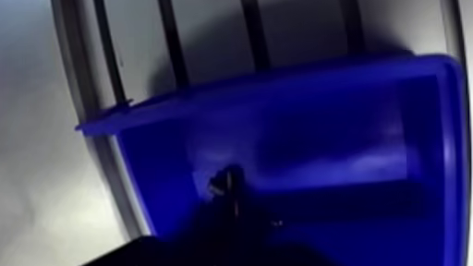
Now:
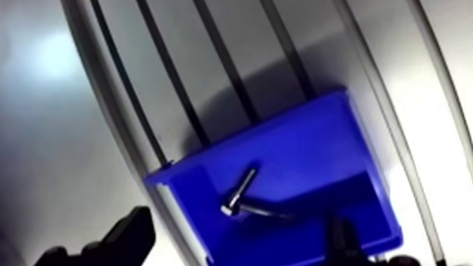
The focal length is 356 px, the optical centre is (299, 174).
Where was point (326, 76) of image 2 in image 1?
[388, 28]
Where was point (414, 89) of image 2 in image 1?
out of view
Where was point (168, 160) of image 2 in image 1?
[127, 97]
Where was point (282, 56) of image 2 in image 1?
out of view
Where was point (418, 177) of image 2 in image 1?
[469, 203]
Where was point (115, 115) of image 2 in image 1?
[72, 23]
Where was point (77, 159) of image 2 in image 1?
[16, 74]
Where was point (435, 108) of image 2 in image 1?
out of view
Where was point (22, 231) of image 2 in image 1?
out of view
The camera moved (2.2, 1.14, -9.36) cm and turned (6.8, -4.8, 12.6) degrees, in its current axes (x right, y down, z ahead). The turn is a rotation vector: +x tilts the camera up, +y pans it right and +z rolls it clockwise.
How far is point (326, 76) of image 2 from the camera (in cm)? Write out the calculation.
Match in image 1: (388, 28)
Lens distortion: too large to triangulate
Estimated depth ≈ 25.7 cm
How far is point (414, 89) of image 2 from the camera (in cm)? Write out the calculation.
Match in image 1: out of view, so can't triangulate
Estimated depth ≈ 24.7 cm
